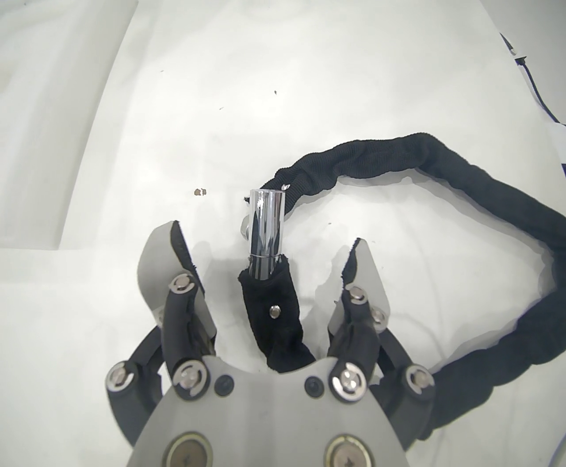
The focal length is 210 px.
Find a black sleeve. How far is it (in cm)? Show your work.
Position in the image: (277, 323)
Edge pixels: (250, 323), (299, 309)
Size in pixels = √((299 - 250)² + (323 - 309)²) = 51 px
Real size ≈ 2.8 cm
Distance = focal length · real size / size in pixels = 210 · 2.8 / 51 = 11.5 cm
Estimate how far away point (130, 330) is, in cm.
14.1
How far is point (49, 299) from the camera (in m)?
0.150
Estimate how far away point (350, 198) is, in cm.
15.0
